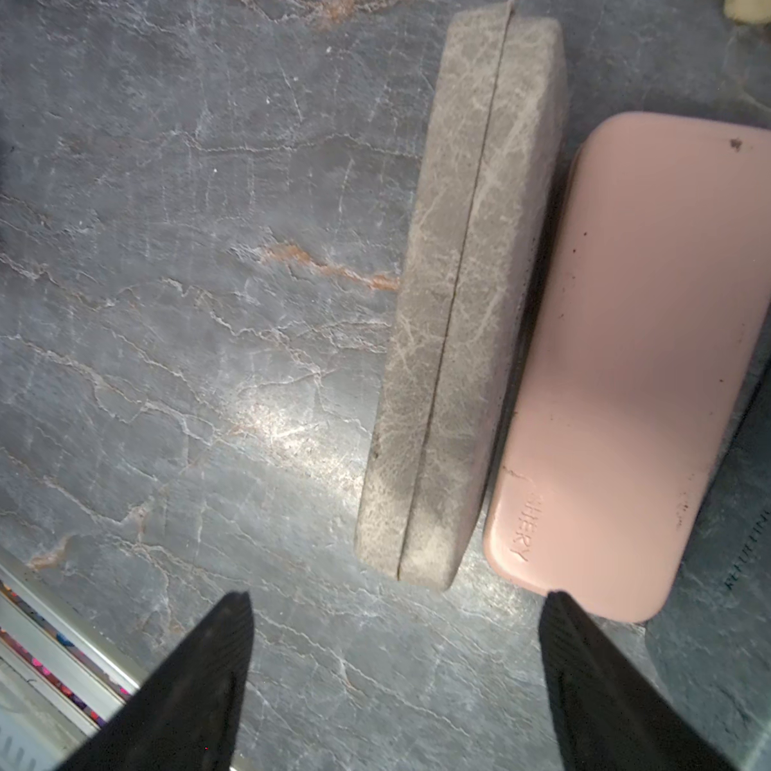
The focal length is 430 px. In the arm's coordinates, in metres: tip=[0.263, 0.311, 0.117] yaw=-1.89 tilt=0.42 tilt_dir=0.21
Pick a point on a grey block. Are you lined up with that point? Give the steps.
Grey block: pixel (501, 87)
Where the gripper would land: (420, 538)
Offset right in the picture ≈ 0.020 m
Offset up in the picture ≈ 0.120 m
Picture right, in the arm's axes = (cos(yaw), sin(yaw)) = (cos(-1.89), sin(-1.89)) = (-0.314, -0.949)
Picture up, in the arm's axes = (-sin(yaw), cos(yaw)) = (0.949, -0.314)
Move = offset right × picture right + offset up × picture up = 0.020 × (-0.314, -0.949) + 0.120 × (0.949, -0.314) = (0.108, -0.057) m
Goal = tip + move = (0.263, 0.311) + (0.108, -0.057) = (0.371, 0.254) m
Length of the move = √(0.108² + (-0.057)²) = 0.122 m
Lined up (within 0.02 m)? 0.122 ≥ 0.02, so no
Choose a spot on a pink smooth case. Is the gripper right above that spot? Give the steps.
Pink smooth case: pixel (685, 191)
Where the gripper would land: (420, 538)
Offset right in the picture ≈ 0.078 m
Offset up in the picture ≈ 0.102 m
Picture right, in the arm's axes = (cos(yaw), sin(yaw)) = (cos(-1.89), sin(-1.89)) = (-0.314, -0.949)
Picture up, in the arm's axes = (-sin(yaw), cos(yaw)) = (0.949, -0.314)
Move = offset right × picture right + offset up × picture up = 0.078 × (-0.314, -0.949) + 0.102 × (0.949, -0.314) = (0.072, -0.106) m
Goal = tip + move = (0.263, 0.311) + (0.072, -0.106) = (0.335, 0.205) m
Length of the move = √(0.072² + (-0.106)²) = 0.128 m
Lined up (within 0.02 m)? 0.128 ≥ 0.02, so no
